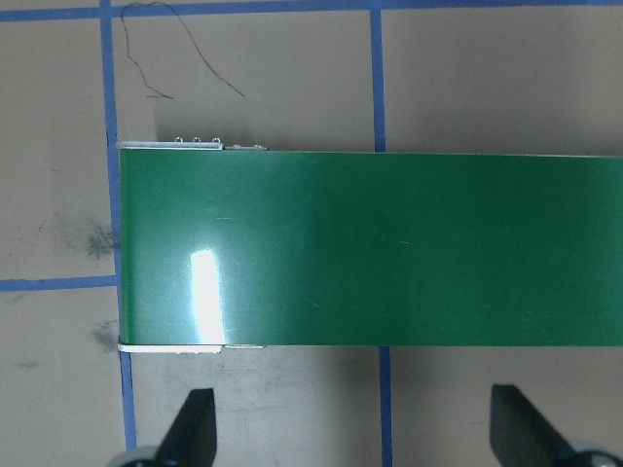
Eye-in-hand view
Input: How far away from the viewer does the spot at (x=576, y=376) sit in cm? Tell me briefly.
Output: Somewhere near 43 centimeters.
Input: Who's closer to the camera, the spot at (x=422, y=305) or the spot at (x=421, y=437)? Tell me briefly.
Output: That's the spot at (x=422, y=305).
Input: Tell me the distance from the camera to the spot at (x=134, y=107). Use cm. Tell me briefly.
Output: The spot at (x=134, y=107) sits about 41 centimeters away.
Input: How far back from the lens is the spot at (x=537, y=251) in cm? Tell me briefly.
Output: Maybe 36 centimeters.
